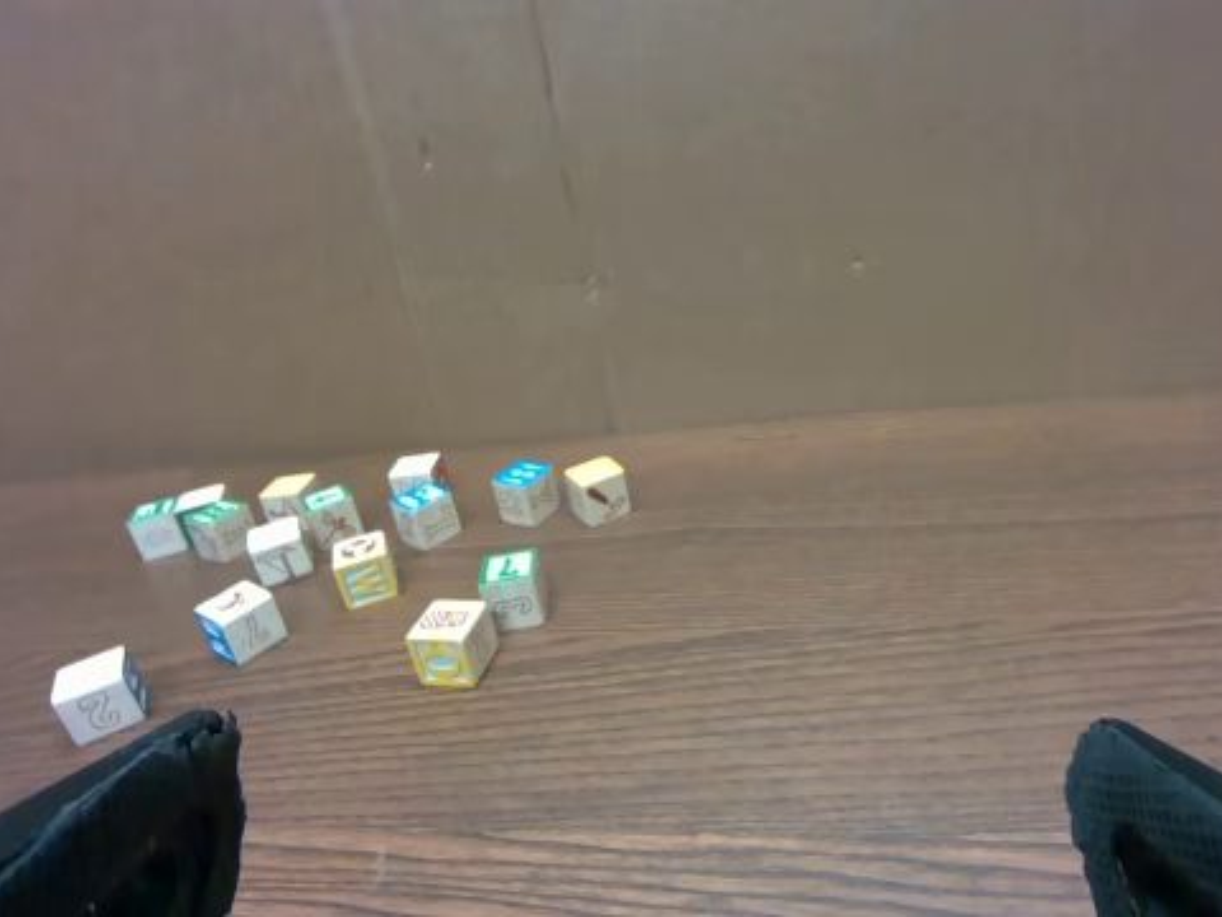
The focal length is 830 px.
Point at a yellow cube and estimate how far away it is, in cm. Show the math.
Location: (362, 561)
Edge pixels: (354, 539), (375, 601)
Size in pixels = sqrt((375 - 354)**2 + (601 - 539)**2) = 65 px
Physical size ~ 3.9 cm
Distance from the camera = focal length * physical size / size in pixels = 830 * 3.9 / 65 = 49.8 cm
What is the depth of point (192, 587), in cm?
53.1
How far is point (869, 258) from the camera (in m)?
0.574
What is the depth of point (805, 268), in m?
0.583
